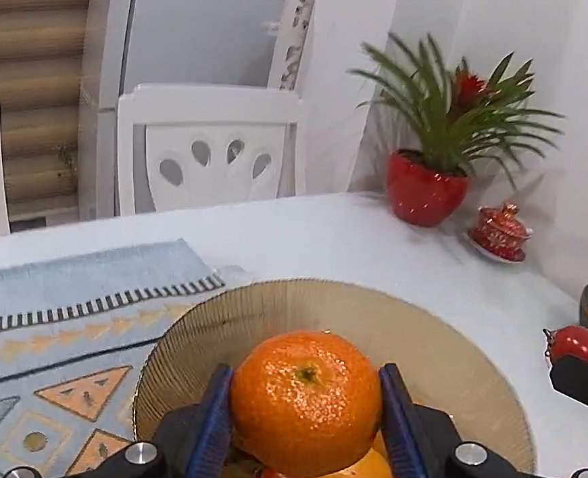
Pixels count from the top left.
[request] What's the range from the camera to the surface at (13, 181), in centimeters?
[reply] About 145.0 centimeters.
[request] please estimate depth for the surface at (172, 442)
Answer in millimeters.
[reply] Roughly 84 millimeters from the viewpoint.
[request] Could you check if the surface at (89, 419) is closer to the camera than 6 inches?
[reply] no
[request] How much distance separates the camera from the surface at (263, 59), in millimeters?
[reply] Looks like 1154 millimeters.
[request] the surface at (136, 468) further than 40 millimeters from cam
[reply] yes
